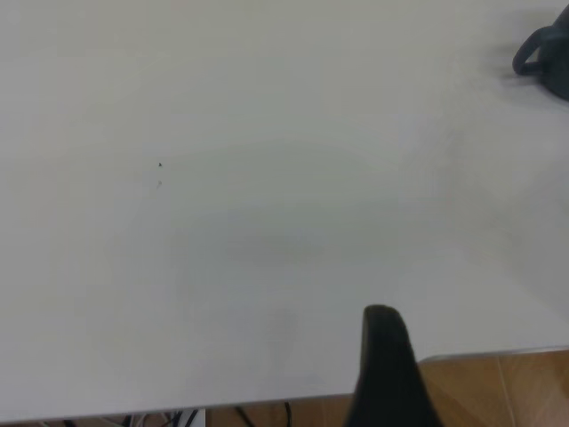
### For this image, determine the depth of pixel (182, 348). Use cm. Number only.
47.0

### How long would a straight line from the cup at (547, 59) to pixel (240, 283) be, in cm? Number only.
38.2

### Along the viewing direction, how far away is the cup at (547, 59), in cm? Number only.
55.7

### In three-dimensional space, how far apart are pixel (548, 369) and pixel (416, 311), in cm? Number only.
112.1

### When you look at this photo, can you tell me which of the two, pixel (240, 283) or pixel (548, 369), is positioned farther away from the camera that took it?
pixel (548, 369)

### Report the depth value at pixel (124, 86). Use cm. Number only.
59.1

